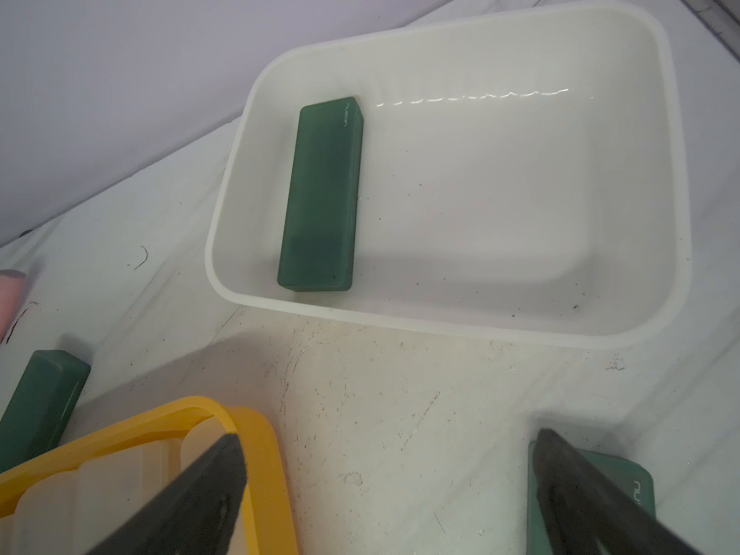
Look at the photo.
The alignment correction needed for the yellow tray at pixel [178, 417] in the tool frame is 169mm left and 125mm down.
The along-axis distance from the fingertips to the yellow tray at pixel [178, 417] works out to 113mm.
